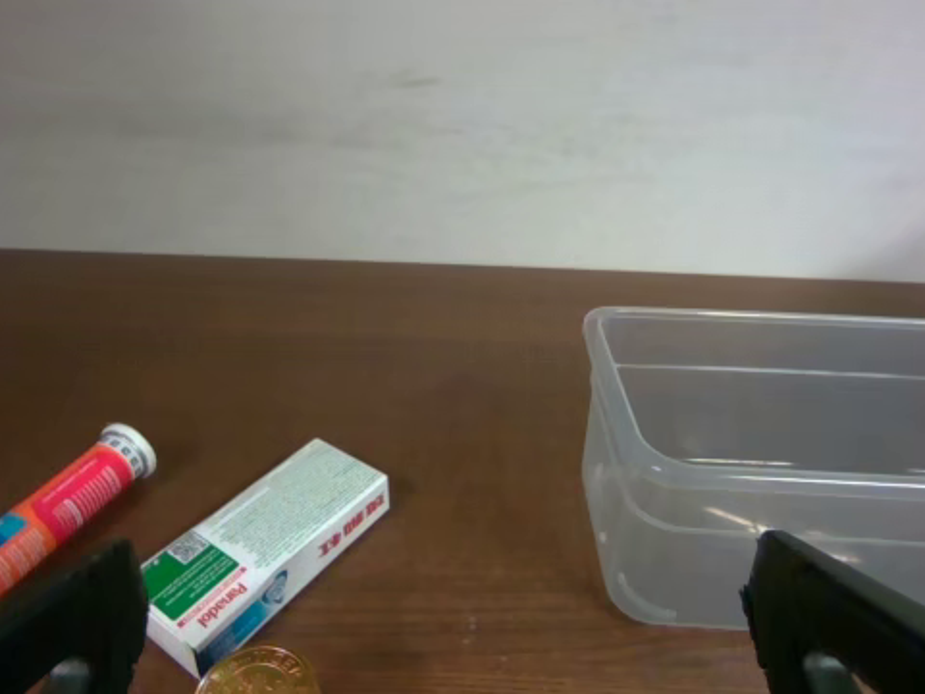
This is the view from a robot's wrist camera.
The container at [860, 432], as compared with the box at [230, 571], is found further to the right in the image.
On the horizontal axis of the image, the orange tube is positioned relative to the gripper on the left.
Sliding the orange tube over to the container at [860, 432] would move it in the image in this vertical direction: up.
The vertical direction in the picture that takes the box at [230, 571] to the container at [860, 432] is up.
